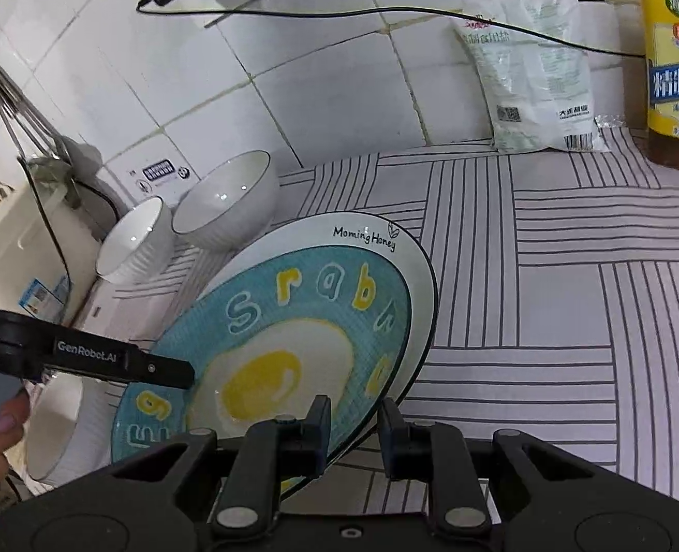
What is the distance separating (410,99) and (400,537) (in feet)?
1.213

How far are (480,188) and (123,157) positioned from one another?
47.9cm

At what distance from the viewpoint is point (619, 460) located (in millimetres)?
134

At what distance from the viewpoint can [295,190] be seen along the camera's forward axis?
0.410 metres

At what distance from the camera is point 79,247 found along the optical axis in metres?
0.502

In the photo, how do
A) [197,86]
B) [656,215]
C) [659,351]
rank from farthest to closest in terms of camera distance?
1. [197,86]
2. [656,215]
3. [659,351]

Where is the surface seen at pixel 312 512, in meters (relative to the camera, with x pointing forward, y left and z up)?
(0.182, 0.016, -0.129)

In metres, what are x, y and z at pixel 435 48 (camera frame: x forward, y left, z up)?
(0.296, -0.083, 0.207)

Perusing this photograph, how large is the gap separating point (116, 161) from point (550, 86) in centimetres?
55.6

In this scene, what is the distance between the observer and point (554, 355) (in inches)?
7.31

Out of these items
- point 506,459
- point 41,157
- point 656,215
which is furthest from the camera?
point 41,157

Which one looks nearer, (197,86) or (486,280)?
(486,280)

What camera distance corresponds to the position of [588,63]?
250mm

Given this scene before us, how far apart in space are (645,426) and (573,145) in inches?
9.13

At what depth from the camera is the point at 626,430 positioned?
14.1 cm

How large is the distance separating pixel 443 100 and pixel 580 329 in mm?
251

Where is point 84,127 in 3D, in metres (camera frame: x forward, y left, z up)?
(0.446, 0.372, 0.229)

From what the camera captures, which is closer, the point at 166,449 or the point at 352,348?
the point at 166,449

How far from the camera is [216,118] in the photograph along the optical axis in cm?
40.9

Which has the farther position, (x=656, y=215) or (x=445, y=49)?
(x=445, y=49)

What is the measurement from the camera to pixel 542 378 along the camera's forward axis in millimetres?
181

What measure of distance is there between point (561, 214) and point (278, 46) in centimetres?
29.4

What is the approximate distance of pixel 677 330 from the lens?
0.156 metres
